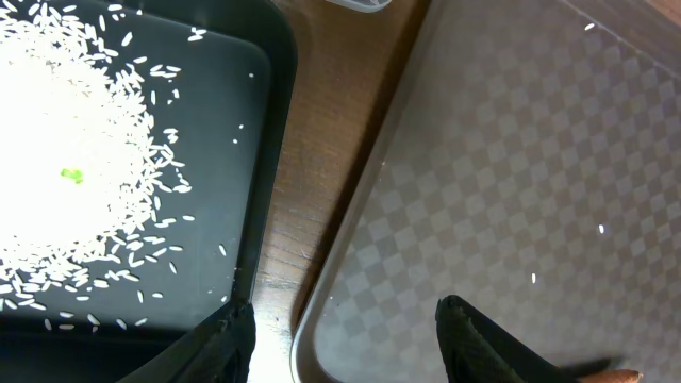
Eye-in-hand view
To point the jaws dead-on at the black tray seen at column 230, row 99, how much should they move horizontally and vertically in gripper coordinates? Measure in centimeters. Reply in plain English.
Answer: It's 6 centimetres left and 4 centimetres up in the gripper's frame.
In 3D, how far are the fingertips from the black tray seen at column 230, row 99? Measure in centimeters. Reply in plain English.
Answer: It's 13 centimetres.
